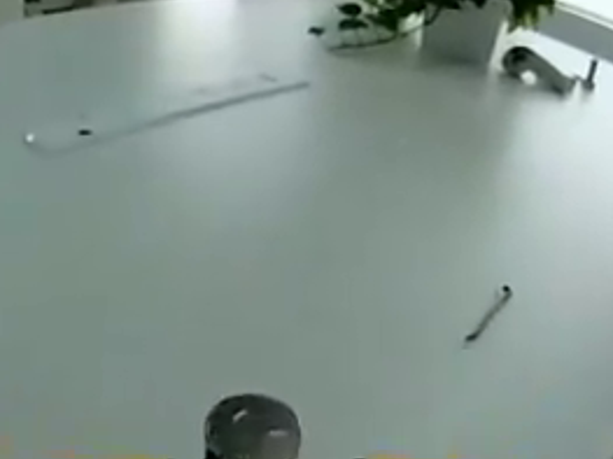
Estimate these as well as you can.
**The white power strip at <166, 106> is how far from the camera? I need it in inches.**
15.8 inches

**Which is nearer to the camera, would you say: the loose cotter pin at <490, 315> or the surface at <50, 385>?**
The surface at <50, 385>

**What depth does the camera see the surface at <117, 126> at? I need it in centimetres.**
35.4 centimetres

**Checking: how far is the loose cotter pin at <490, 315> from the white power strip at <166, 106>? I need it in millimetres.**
309 millimetres

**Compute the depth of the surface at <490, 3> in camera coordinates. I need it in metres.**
0.714 metres

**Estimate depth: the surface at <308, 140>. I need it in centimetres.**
37.7 centimetres

